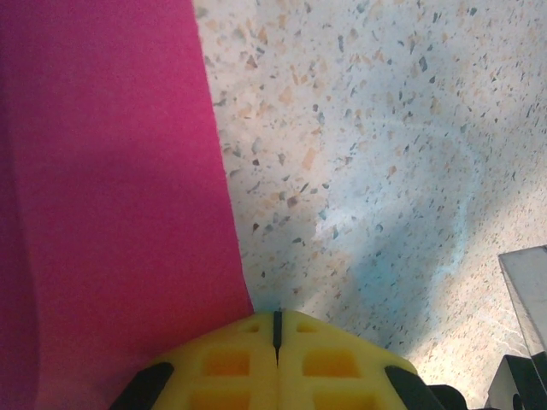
Q1. Find the distance between the paper at (x=112, y=214) and the camera. (Unit: metres)
A1. about 0.06 metres

Q2. Estimate how far from the lens the spot at (x=101, y=278) is. (Unit: metres)
A2. about 0.06 metres

Q3. Please report the distance between the lens and the spot at (x=181, y=233). (Unit: metres)
A3. about 0.07 metres

Q4. Could you tell me how far apart the spot at (x=181, y=233) and the spot at (x=355, y=122) really are in metres?
A4. about 0.05 metres

Q5. Which is farther from the spot the photo was taken from, the spot at (x=355, y=122) or the spot at (x=452, y=79)?
A5. the spot at (x=452, y=79)

Q6. What's the depth to the spot at (x=501, y=159) in metres?
A6. about 0.16 metres

Q7. Report the point-to-point distance between the paper at (x=112, y=214) and the spot at (x=359, y=141). (Unit: metres)
A7. about 0.06 metres

Q8. what is distance of the spot at (x=420, y=266) to the camera
(Unit: metres)
A8. about 0.14 metres

